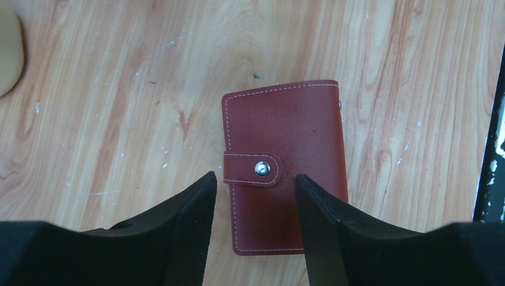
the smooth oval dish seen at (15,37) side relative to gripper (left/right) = left
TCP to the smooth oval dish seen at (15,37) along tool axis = 14 cm
